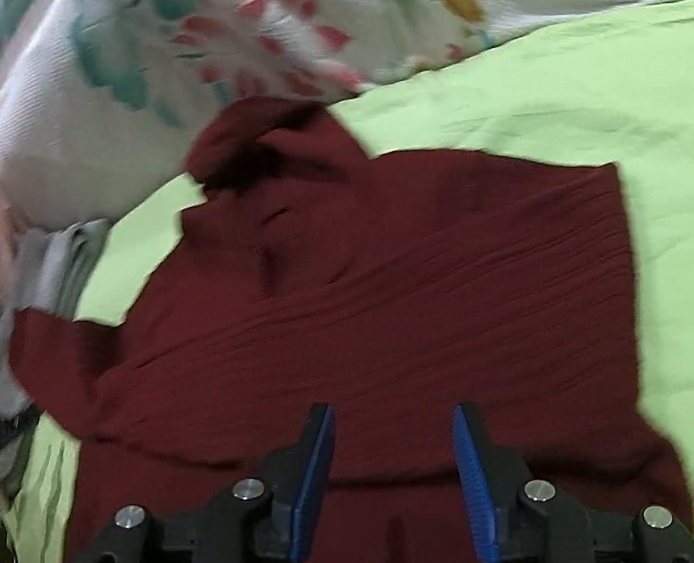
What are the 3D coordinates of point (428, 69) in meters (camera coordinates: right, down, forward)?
(0.083, -0.234, 0.394)

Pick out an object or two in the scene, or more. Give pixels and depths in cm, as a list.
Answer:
- maroon sweater [396, 285]: 24.7 cm

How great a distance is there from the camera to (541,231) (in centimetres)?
20.4

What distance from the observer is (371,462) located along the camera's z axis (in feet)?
0.60

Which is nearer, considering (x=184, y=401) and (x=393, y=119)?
(x=184, y=401)

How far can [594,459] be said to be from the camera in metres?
0.12

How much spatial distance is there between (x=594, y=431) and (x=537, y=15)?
0.41m

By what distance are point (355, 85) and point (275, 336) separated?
0.995 ft

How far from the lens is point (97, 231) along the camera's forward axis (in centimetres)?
58.7

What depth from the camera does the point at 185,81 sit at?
0.43 m

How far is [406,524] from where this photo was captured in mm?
155

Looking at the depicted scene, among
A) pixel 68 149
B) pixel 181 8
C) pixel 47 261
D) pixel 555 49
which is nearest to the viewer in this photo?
pixel 555 49

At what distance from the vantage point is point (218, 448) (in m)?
0.24

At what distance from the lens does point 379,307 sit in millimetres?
244

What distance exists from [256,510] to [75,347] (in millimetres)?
428

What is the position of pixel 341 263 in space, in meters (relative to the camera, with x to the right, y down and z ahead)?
(-0.004, -0.013, 0.289)

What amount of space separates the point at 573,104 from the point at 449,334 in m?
0.20

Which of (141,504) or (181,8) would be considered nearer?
(141,504)
